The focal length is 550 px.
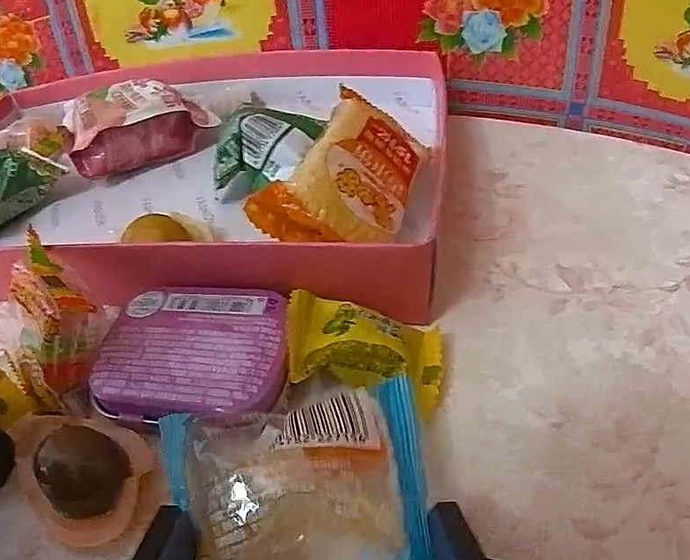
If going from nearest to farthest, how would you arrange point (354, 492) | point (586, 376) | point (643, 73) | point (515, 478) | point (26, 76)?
point (354, 492)
point (515, 478)
point (586, 376)
point (643, 73)
point (26, 76)

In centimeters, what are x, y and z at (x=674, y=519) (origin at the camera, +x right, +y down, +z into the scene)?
(8.8, 5.8, 11.4)

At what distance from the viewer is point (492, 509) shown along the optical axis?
122 mm

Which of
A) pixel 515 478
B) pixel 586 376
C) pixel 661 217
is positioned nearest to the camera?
pixel 515 478

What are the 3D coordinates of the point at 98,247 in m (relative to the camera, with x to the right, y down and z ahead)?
(-0.076, -0.012, 0.158)

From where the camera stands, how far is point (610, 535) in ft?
0.371

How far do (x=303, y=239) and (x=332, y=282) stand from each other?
0.052 feet

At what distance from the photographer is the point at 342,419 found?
11.5cm

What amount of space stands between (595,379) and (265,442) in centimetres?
10.0

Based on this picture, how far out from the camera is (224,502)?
10.3cm

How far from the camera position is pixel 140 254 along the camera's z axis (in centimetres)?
15.9

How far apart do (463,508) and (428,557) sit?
2.1cm

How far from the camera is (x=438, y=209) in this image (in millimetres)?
158

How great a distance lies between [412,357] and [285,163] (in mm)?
95

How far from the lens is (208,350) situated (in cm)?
14.2

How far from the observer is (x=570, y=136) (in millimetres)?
266

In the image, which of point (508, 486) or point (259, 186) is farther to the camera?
point (259, 186)

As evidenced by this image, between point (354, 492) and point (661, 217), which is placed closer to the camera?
point (354, 492)

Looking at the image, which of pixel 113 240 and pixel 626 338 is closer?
pixel 626 338

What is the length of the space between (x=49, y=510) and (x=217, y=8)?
25.9 centimetres

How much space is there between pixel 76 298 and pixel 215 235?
0.254 feet

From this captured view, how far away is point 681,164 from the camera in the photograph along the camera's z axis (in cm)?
24.8

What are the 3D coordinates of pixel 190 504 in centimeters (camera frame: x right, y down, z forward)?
(-3.3, 4.7, 10.5)
